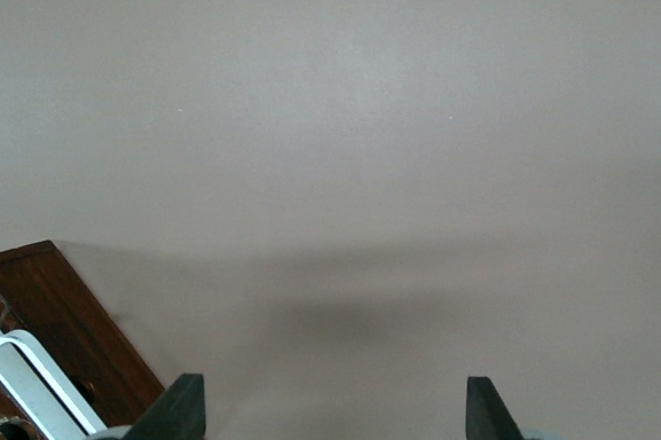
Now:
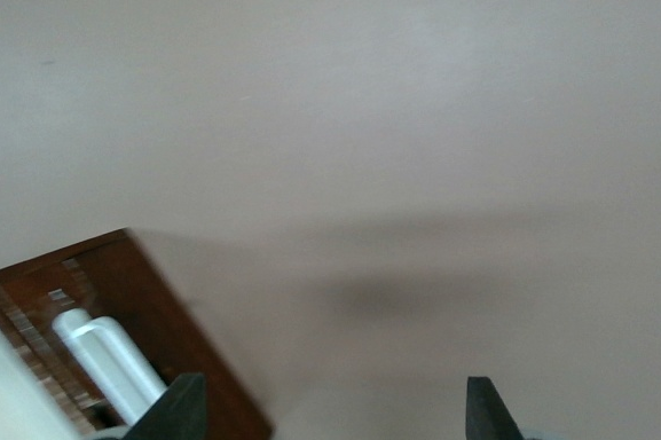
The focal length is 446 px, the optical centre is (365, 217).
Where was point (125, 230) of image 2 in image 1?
[49, 242]
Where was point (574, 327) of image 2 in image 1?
[496, 330]
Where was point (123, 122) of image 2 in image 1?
[49, 130]
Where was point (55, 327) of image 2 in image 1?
out of view
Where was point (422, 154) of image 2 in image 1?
[353, 167]
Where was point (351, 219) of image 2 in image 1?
[285, 230]
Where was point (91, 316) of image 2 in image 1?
[2, 330]
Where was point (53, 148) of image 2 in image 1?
out of view
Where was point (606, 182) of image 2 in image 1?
[520, 195]
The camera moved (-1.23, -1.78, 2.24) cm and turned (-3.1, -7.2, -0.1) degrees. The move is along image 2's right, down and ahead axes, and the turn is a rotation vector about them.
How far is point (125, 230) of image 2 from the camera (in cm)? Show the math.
In image 1: (49, 242)
Lens distortion: small
Corrected for the turn = (49, 242) rotated by (3.1, 7.2, 0.1) degrees = (127, 216)
Disparity in y = 216 - 230 = -14 px
Pixels from centre = 216 - 217 = -1 px
Depth = (focal length * move down - pixels from centre * move ahead) / disparity = (446 * (-1.78) - (-1) * 2.24) / (-14) = (-793.88 - (-2.24)) / (-14) = -791.64 / (-14) = 56.5 cm
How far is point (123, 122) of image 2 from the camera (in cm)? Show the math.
In image 1: (49, 130)
Lens distortion: small
Corrected for the turn = (49, 130) rotated by (3.1, 7.2, 0.1) degrees = (124, 112)
Disparity in y = 112 - 122 = -10 px
Pixels from centre = 112 - 217 = -105 px
Depth = (focal length * move down - pixels from centre * move ahead) / disparity = (446 * (-1.78) - (-105) * 2.24) / (-10) = (-793.88 - (-235.2)) / (-10) = -558.68 / (-10) = 55.9 cm
